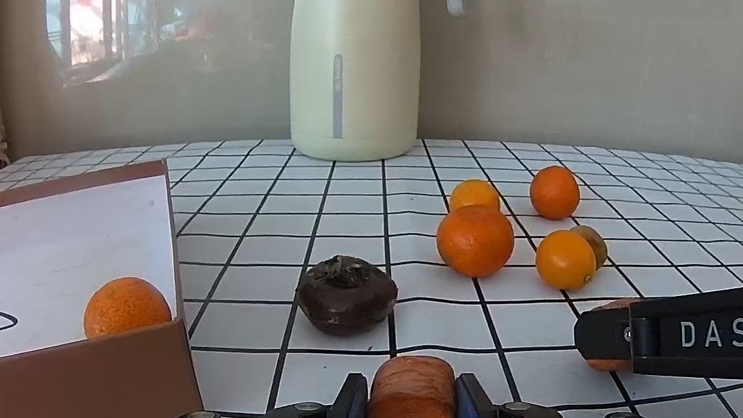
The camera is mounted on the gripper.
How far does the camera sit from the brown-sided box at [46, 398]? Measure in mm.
Approximately 119 mm.
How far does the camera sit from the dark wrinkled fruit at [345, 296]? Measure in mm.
Approximately 202 mm.
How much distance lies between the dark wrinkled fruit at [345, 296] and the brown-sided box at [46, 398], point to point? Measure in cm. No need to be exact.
Straight line: 13 cm.
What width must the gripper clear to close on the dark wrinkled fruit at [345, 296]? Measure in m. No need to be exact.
It measures about 0.04 m.
